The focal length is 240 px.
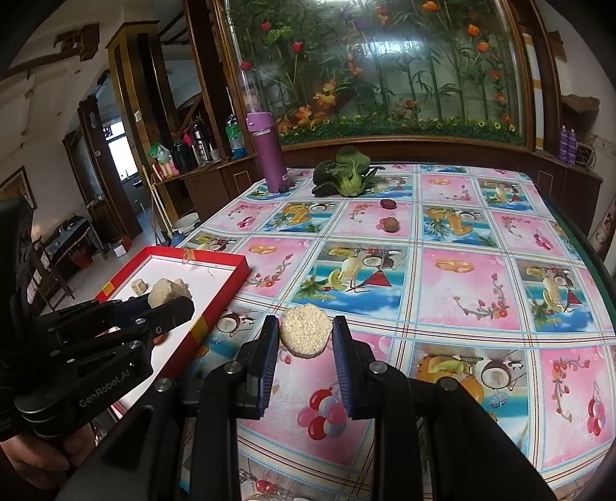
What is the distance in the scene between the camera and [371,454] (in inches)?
4.78

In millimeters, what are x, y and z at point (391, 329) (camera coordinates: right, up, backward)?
(83, -66, -211)

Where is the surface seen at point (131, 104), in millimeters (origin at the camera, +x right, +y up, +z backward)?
(-1546, 1390, -1325)

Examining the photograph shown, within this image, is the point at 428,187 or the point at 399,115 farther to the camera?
the point at 399,115

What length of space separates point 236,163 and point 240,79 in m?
0.598

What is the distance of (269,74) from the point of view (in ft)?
3.687

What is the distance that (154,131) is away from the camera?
5.115 feet

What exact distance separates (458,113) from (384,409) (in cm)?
146.4

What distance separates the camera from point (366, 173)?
1.532ft

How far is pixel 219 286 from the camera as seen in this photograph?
1.028 feet

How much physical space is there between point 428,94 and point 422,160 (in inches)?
15.80

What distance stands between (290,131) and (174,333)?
1.383 meters

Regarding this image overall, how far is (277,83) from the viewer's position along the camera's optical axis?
1153 mm

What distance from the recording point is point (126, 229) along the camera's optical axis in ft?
9.329

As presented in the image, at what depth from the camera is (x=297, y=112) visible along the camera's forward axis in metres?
1.209

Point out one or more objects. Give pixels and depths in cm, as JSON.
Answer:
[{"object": "tray", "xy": [216, 305], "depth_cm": 26.2}]

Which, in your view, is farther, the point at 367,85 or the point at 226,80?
the point at 226,80
